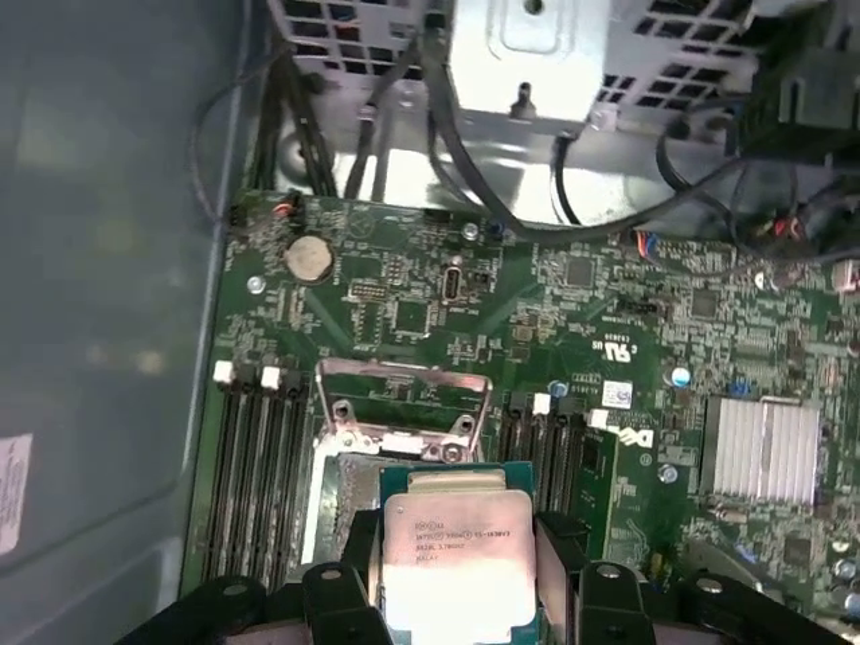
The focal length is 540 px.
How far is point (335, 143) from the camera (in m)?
0.264
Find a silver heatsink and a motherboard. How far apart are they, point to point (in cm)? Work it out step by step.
Silver heatsink: at (759, 453), depth ≈ 23.0 cm
Motherboard: at (679, 406), depth ≈ 24.0 cm
Difference across the image ≈ 3.7 cm
Depth difference = 24.0 - 23.0 = 1.0 cm
Distance = √(difference across the image² + depth difference²) = √(3.7² + 1.0²) = 3.8 cm
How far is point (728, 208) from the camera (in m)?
0.243
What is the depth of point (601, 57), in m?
0.164
